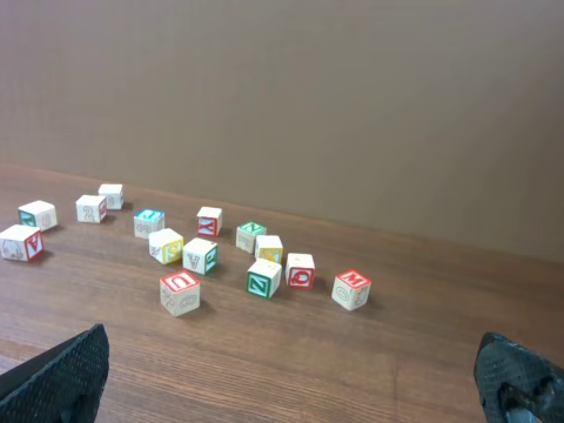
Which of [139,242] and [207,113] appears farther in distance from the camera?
[207,113]

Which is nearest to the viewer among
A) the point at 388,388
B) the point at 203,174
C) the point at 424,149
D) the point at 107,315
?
the point at 388,388

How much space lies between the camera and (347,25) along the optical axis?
523 mm

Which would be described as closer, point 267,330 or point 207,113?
point 267,330

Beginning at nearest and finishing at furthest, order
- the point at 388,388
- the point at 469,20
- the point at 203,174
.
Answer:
the point at 388,388, the point at 469,20, the point at 203,174

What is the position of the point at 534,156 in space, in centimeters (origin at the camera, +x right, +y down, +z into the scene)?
(36.8, -8.0, 54.2)

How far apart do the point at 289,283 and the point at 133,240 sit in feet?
0.718

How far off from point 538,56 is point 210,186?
0.518 m

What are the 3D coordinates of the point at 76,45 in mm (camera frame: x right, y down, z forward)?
(-323, -263, 605)

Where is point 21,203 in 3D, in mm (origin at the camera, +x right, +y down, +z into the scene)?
(-384, -11, 569)

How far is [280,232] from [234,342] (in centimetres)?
24.0

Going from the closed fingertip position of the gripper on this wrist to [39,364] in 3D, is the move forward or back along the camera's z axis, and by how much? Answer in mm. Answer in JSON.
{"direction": "back", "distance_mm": 21}

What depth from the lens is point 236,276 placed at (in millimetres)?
463

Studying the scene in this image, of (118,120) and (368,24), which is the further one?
(118,120)

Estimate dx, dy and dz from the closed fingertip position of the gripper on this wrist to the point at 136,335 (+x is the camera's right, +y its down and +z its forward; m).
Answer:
(-0.137, 0.081, 0.262)

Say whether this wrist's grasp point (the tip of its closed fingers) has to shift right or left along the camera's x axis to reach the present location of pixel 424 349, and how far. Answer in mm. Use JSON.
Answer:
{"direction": "right", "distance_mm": 143}

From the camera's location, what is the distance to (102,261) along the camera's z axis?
460 millimetres

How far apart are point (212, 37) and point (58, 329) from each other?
0.435 m

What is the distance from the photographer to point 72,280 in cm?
42.0

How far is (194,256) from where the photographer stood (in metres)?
0.453

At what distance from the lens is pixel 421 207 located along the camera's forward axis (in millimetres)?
600

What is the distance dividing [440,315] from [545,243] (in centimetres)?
28.4

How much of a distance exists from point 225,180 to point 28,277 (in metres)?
0.317

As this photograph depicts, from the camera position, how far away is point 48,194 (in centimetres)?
60.9

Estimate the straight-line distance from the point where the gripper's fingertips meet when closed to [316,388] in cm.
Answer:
25.9

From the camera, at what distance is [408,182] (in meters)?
0.590

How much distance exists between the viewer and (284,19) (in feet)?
1.758
